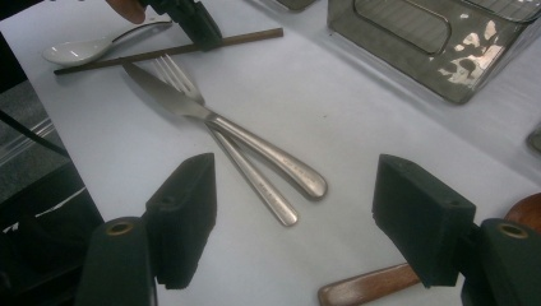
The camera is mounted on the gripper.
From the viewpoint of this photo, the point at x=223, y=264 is 0.186 metres away.
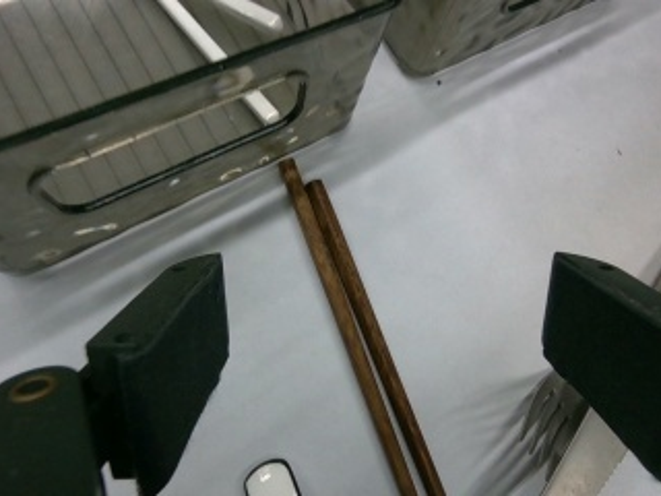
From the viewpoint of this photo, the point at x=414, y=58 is 0.202 metres away.
